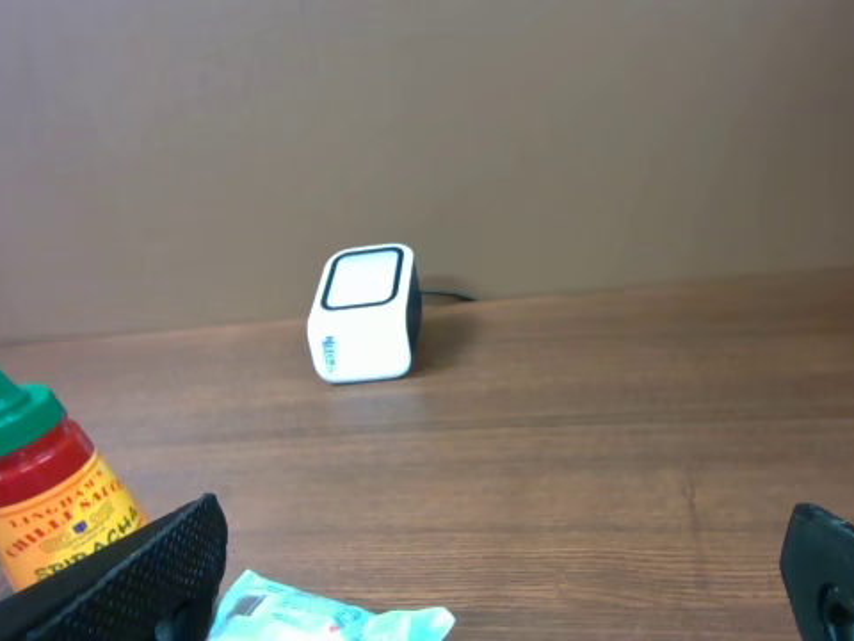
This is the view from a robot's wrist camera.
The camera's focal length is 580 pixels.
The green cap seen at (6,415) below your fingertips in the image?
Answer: No.
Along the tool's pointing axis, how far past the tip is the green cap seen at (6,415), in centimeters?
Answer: Approx. 11.7 centimeters.
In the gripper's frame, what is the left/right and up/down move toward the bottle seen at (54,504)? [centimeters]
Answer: Aligning the claw with the bottle seen at (54,504) in the tool frame takes 18.7 centimeters to the left and 9.6 centimeters down.
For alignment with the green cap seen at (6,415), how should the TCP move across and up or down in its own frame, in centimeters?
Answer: You'd move 19.8 centimeters to the left and 5.8 centimeters down.
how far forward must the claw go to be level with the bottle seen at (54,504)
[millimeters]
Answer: 109 millimeters forward.
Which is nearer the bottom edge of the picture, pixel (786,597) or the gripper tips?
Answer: Pixel (786,597) is closer to the bottom edge than the gripper tips.
